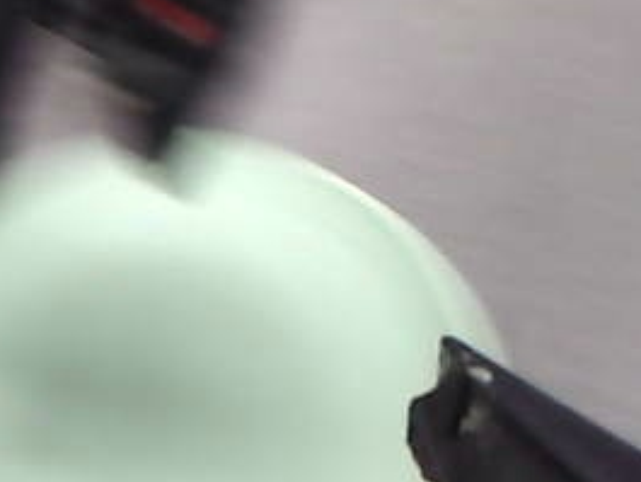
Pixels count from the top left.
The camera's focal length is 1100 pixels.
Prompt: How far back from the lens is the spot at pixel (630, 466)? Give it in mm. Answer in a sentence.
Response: The distance from the camera to the spot at pixel (630, 466) is 103 millimeters.

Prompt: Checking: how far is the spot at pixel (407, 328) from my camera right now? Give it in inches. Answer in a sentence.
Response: From the viewpoint of this photo, the spot at pixel (407, 328) is 15.0 inches away.

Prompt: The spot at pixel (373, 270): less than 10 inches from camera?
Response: Nope.

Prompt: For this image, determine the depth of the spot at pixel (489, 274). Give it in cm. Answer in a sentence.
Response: The distance between the lens and the spot at pixel (489, 274) is 39.8 centimeters.

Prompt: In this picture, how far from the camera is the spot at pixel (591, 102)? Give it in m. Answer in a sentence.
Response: The spot at pixel (591, 102) has a depth from the camera of 0.407 meters.

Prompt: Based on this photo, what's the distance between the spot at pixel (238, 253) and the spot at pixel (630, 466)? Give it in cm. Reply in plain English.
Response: Straight-line distance, the spot at pixel (238, 253) to the spot at pixel (630, 466): 29.2 centimeters.

